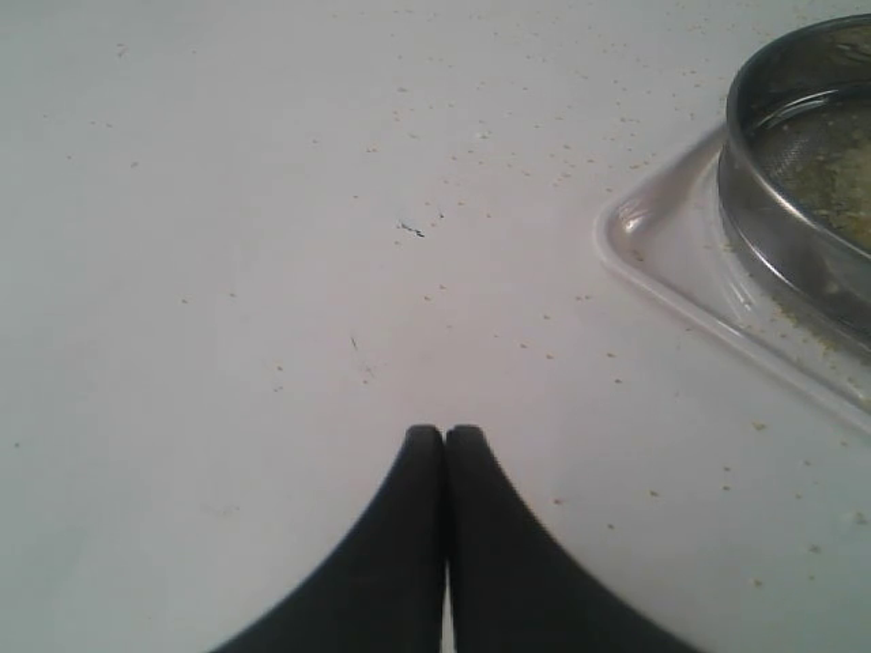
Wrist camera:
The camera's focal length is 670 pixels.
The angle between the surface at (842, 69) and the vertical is 5 degrees.
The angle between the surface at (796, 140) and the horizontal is 4 degrees.
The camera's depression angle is 51 degrees.
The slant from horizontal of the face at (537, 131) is 0 degrees.
